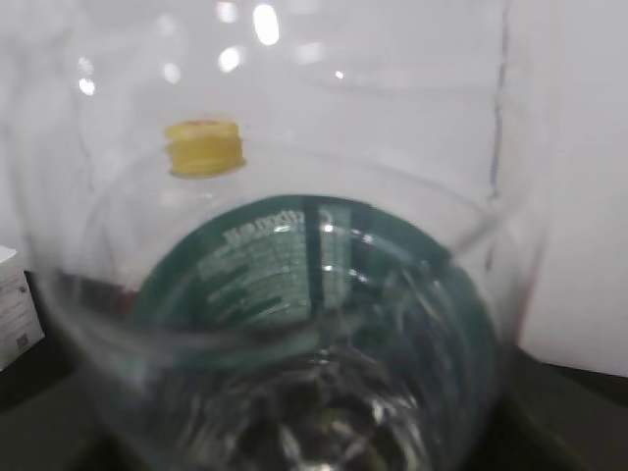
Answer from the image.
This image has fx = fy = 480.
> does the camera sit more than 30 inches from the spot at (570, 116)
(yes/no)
no
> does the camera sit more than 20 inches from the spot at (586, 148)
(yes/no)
no
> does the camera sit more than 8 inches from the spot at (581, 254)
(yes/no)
yes
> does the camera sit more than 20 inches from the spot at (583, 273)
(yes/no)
no
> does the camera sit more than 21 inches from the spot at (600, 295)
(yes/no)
no
